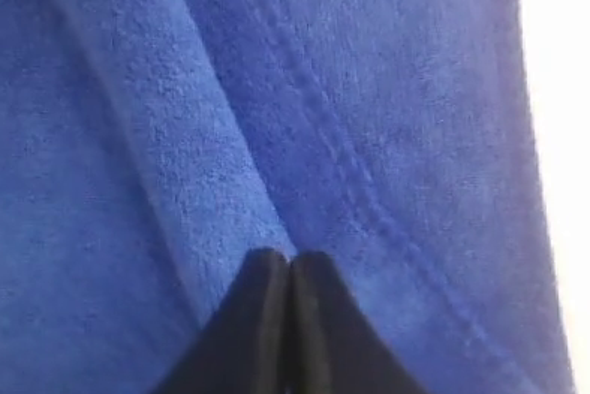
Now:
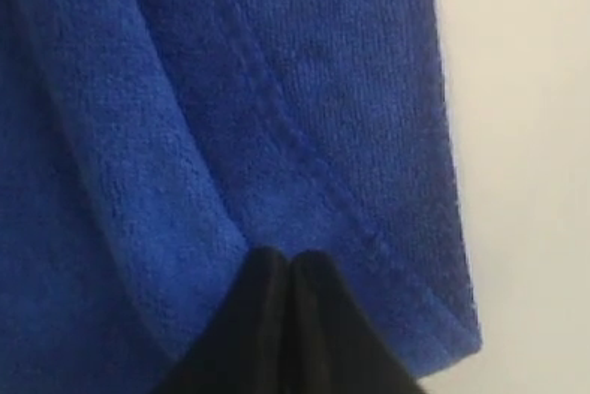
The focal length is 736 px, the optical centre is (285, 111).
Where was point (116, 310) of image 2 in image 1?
out of view
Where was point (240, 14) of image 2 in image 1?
[332, 102]
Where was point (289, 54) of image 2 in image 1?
[382, 139]
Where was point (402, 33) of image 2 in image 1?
[496, 111]
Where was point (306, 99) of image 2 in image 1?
[401, 183]
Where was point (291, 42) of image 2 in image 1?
[383, 127]
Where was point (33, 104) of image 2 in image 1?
[138, 198]
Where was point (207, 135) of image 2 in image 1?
[305, 223]
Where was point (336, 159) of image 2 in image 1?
[435, 242]
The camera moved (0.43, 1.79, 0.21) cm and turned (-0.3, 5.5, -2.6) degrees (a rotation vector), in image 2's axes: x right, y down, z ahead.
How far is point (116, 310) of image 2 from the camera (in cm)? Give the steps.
In image 1: out of view, so can't triangulate
Depth by eye ≈ 15.3 cm
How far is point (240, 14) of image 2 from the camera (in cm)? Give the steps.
In image 1: (332, 102)
Lens distortion: small
Without the rotation = (332, 102) rotated by (0.3, -5.5, 2.6) degrees = (262, 99)
Disparity in y = 99 - 14 = 85 px
Pixels from centre = 99 - 111 = -12 px
Depth = (focal length × move down - pixels from centre × move ahead) / disparity = (736 × 1.79 - (-12) × 0.21) / 85 = (1317.44 - (-2.52)) / 85 = 1319.96 / 85 = 15.5 cm
